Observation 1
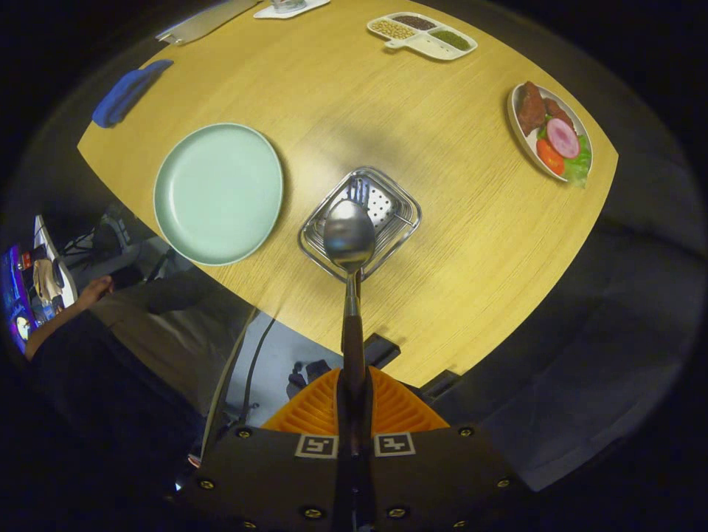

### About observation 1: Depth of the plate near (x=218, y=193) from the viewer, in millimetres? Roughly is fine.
about 285 mm

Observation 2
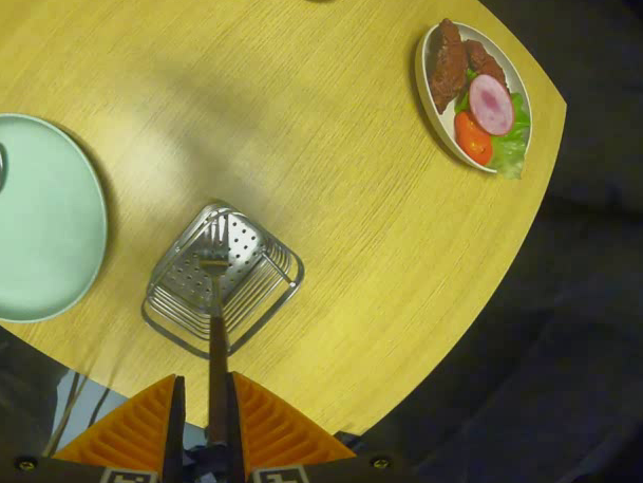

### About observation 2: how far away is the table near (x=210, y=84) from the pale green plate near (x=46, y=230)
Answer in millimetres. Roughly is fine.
about 219 mm

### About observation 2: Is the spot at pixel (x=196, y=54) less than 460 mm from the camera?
yes

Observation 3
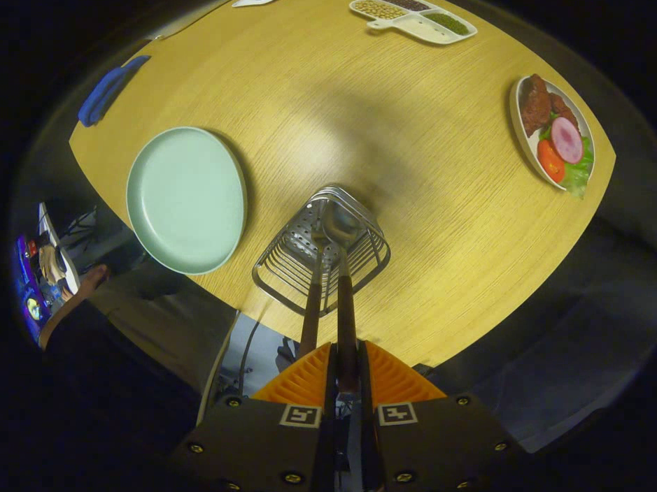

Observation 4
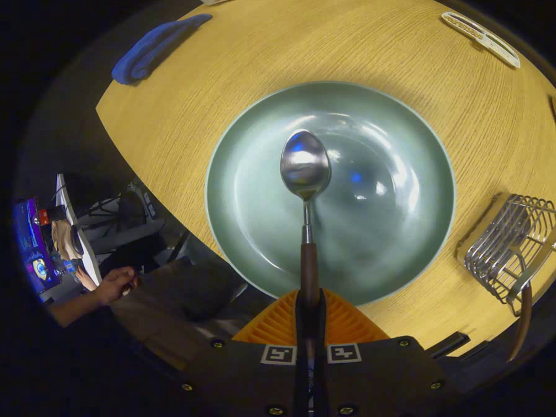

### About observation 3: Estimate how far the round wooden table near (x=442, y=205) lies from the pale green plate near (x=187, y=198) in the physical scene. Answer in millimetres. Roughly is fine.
about 323 mm

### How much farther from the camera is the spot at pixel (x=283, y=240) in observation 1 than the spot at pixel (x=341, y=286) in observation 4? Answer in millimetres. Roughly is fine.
149 mm

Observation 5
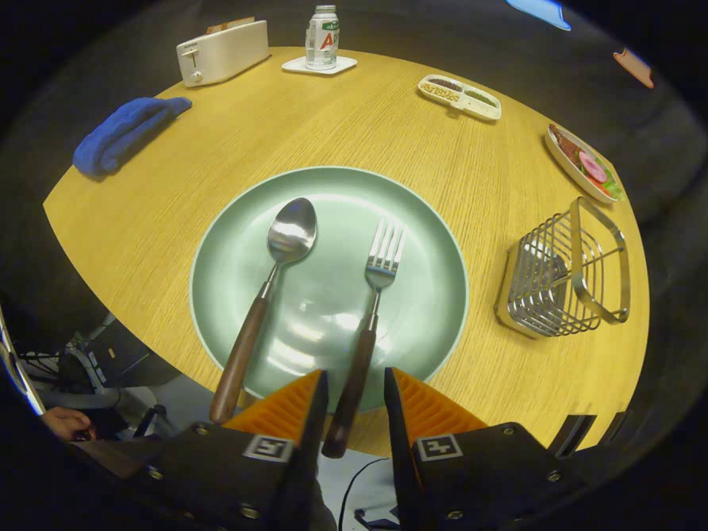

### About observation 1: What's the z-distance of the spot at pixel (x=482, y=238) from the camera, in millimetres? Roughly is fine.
about 303 mm

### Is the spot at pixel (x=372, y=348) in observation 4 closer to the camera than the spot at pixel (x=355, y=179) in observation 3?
yes

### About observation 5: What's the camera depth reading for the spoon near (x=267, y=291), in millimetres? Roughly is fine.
about 178 mm

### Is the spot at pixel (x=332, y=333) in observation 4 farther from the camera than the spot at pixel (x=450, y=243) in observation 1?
no

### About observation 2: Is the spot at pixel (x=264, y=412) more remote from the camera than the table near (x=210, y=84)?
no

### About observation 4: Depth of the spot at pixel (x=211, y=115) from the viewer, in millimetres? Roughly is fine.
about 204 mm

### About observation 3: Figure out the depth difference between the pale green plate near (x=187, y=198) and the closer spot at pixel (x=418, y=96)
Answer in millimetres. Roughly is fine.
about 75 mm

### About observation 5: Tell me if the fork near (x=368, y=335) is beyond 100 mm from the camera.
yes

